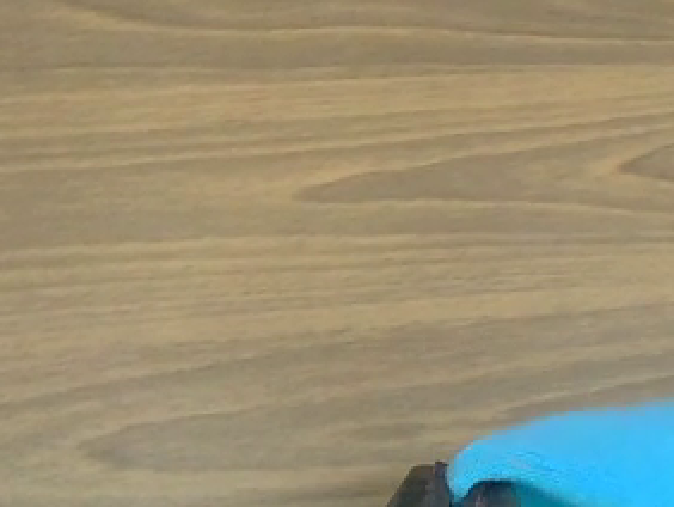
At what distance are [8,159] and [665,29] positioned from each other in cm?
20.4

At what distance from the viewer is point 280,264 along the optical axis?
0.898 feet

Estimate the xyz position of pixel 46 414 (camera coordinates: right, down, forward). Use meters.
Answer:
(-0.075, 0.043, 0.258)

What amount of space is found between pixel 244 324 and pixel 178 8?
0.100m

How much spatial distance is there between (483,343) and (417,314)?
0.021 meters

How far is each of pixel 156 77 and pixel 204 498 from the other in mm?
124

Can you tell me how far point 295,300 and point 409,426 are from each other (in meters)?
0.048

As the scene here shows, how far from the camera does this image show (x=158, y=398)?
0.260m

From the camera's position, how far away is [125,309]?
26.8 cm

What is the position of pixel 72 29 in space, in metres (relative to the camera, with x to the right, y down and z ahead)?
(-0.075, -0.063, 0.299)

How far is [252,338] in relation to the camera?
0.266m

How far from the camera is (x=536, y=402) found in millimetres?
260

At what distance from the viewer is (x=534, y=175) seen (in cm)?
28.5

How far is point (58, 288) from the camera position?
10.64 inches

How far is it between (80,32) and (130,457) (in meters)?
0.127

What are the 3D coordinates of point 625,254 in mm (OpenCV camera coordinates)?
(87, 0, 276)

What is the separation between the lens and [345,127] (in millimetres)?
289

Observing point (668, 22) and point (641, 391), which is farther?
point (668, 22)

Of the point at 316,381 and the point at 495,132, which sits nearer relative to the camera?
the point at 316,381

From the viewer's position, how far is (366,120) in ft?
0.953

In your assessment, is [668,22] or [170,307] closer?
[170,307]
